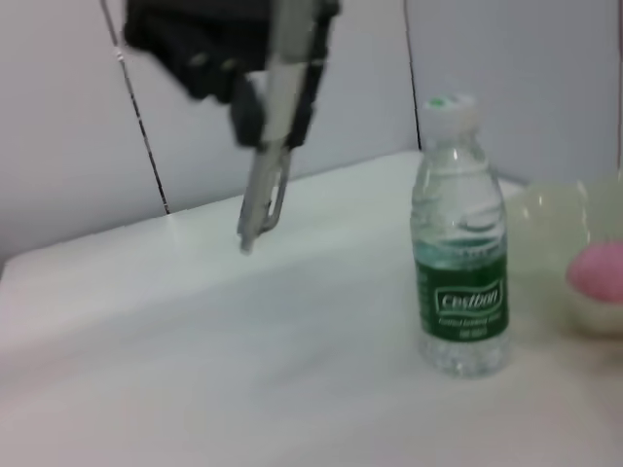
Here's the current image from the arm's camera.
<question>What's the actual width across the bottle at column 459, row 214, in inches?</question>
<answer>2.2</answer>
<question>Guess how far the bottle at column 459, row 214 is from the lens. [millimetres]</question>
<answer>349</answer>
